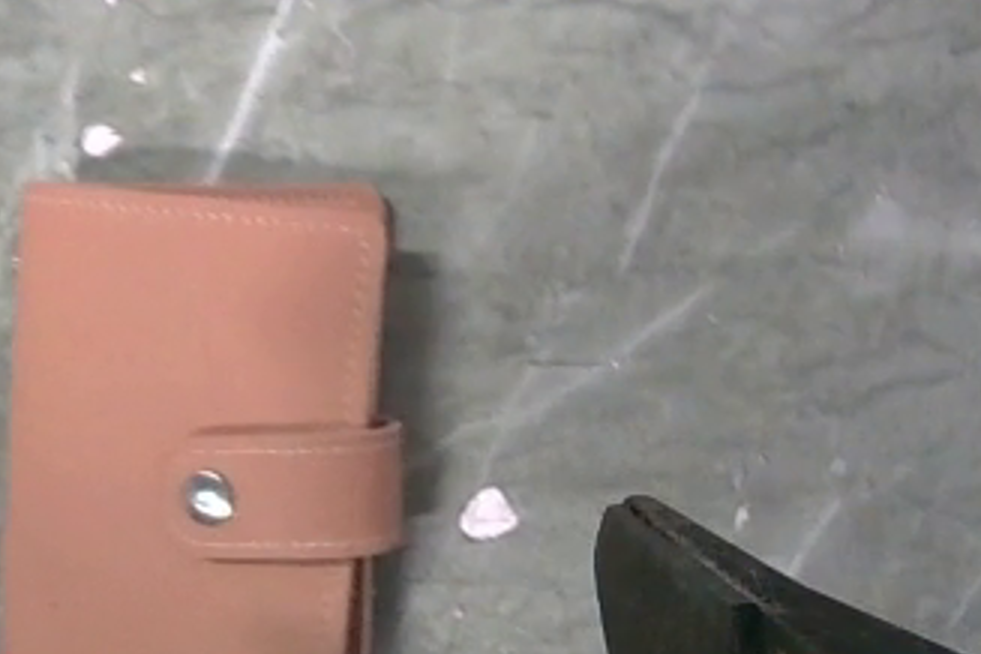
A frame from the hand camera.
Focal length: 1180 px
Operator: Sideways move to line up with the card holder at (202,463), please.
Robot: left 0.7 in
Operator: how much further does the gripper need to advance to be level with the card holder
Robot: around 1.5 in
